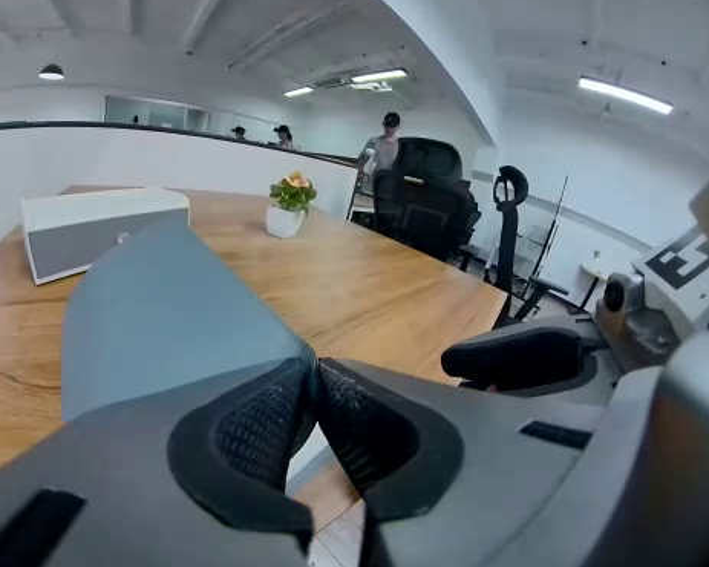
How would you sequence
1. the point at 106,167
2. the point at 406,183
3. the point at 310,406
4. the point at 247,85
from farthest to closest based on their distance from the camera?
the point at 247,85, the point at 406,183, the point at 106,167, the point at 310,406

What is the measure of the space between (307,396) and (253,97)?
6.07 metres

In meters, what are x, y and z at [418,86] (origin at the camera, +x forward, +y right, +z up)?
(3.676, 1.482, 3.823)

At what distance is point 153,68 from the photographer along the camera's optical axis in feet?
7.29

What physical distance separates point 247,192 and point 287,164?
0.25 metres

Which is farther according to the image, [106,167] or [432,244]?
[432,244]

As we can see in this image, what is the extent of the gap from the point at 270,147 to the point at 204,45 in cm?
504.2

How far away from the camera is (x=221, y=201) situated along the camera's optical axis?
2.175 ft

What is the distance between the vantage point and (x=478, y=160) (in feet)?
12.57

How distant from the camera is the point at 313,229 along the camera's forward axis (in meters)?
0.65

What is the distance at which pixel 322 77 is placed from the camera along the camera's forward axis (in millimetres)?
3695

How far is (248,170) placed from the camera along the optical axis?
874 mm

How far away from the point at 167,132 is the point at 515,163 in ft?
16.04

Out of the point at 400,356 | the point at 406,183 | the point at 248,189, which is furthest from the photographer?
the point at 406,183

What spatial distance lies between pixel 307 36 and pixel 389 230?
13.760 ft

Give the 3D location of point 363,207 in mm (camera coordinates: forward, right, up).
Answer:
(1909, 91, 639)

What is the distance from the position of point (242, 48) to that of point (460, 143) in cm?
477.2

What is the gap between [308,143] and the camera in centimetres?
457.6

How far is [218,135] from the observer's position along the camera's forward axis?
700mm

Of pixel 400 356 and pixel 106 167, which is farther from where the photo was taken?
pixel 106 167

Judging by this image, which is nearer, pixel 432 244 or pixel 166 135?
pixel 166 135

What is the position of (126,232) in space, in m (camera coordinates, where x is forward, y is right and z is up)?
(0.212, -0.302, 0.060)

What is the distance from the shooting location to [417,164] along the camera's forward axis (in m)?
0.97
